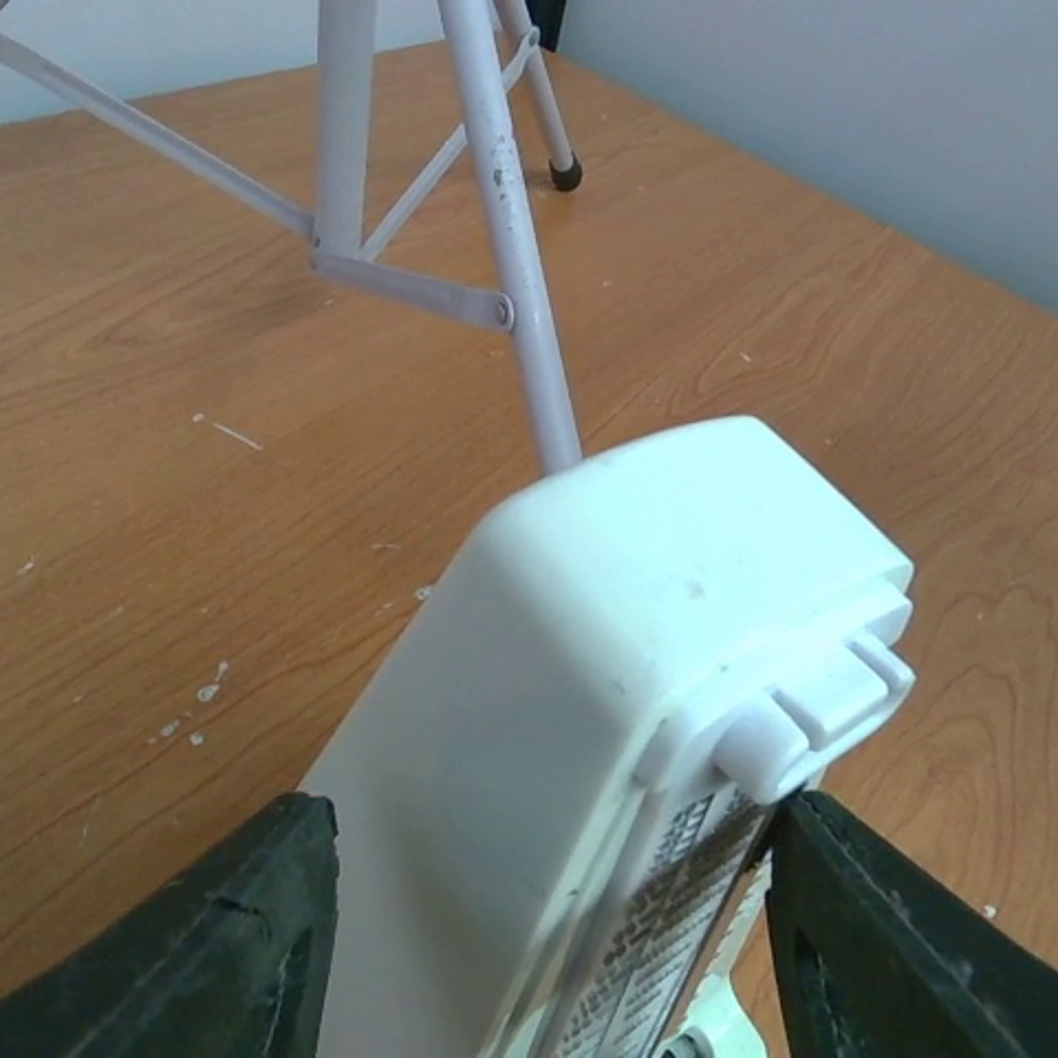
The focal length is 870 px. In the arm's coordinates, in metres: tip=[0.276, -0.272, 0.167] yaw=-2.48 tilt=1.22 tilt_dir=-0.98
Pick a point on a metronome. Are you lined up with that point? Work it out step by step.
Metronome: pixel (611, 662)
Where the gripper would land if lowered straight down: (551, 847)
Gap right in the image ≈ -0.002 m
Gap up in the image ≈ -0.001 m
Image right, in the arm's axes = (cos(yaw), sin(yaw)) = (cos(-2.48), sin(-2.48)) = (-0.789, -0.614)
Image up, in the arm's axes = (-sin(yaw), cos(yaw)) = (0.614, -0.789)
Move = gap right · image right + gap up · image up = -0.002 · (-0.789, -0.614) + (-0.001) · (0.614, -0.789) = (0.001, 0.002) m
New position = tip + move = (0.276, -0.272) + (0.001, 0.002) = (0.277, -0.270) m
Length of the move = √(0.001² + 0.002²) = 0.002 m
Lined up (within 0.02 m)? 0.002 < 0.02, so yes
